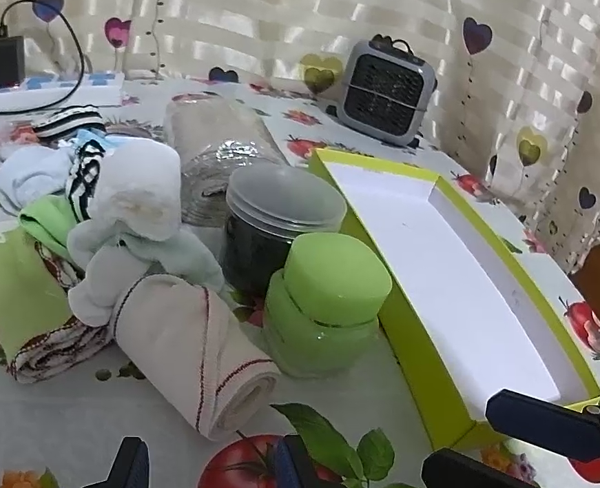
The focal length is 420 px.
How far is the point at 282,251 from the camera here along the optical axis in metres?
0.23

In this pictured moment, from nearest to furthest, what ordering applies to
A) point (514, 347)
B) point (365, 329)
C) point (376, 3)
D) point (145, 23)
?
point (365, 329) < point (514, 347) < point (145, 23) < point (376, 3)

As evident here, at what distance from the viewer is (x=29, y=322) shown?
0.16m

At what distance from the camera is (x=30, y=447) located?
138 mm

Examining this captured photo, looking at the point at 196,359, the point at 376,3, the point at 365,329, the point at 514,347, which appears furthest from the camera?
the point at 376,3

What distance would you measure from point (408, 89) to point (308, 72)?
188 mm

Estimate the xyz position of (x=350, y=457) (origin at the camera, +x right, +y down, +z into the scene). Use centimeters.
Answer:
(2.8, 9.9, 18.4)

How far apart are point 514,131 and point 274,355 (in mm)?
677

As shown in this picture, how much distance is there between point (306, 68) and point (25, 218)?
1.878 feet

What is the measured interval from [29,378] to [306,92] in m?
0.63

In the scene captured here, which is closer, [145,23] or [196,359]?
[196,359]

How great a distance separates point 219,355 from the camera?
15.8 centimetres

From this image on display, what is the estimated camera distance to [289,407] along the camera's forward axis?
197 mm

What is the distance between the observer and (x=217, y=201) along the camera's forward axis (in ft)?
0.94

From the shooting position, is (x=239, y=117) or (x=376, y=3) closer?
(x=239, y=117)

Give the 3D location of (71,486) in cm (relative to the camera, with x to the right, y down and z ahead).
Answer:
(-9.0, 9.5, 13.1)

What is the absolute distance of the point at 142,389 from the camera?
0.593 ft

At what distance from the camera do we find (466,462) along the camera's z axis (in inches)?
4.60

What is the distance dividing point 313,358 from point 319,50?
57.1 centimetres

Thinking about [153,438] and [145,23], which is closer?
[153,438]

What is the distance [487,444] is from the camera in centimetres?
20.8

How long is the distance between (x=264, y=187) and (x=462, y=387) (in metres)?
0.17

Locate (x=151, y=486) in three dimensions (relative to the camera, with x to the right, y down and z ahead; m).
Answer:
(-0.058, 0.098, 0.144)
